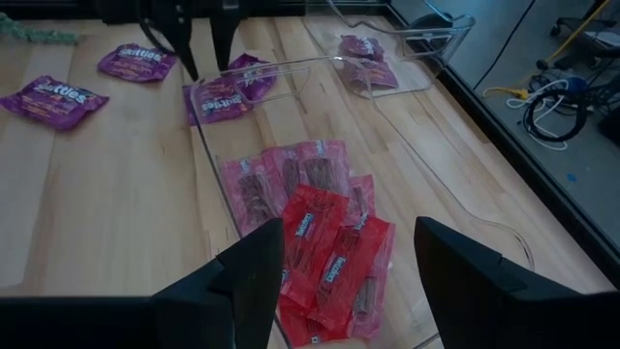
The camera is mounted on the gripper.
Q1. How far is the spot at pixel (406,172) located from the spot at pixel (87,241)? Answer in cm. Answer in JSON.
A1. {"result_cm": 33.1}

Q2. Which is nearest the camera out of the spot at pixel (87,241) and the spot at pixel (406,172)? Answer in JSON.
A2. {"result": "spot at pixel (87,241)"}

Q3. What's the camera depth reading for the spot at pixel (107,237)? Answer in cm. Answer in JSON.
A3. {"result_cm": 27.7}

